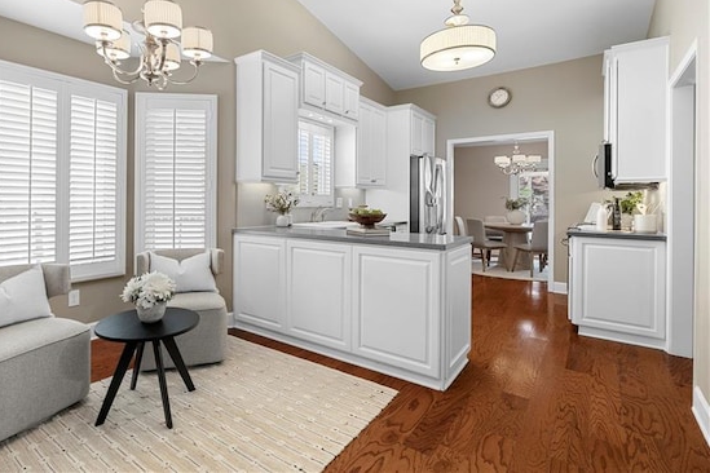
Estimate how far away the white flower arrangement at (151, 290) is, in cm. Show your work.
Edge pixels: (121, 298), (175, 283)
Actual size ≈ 31.9 cm
Apparent size = √((175 - 121)² + (298 - 283)²) = 56 px
Focal length ≈ 400 px
Distance = focal length · actual size / apparent size = 400 · 31.9 / 56 = 227.9 cm
